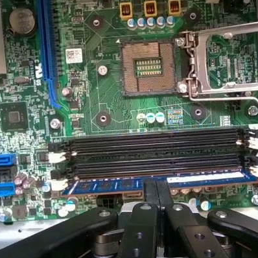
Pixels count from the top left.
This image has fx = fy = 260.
Prompt: What gripper opening do I need for the CPU socket at 150,68, in mm?
Response: 40 millimeters

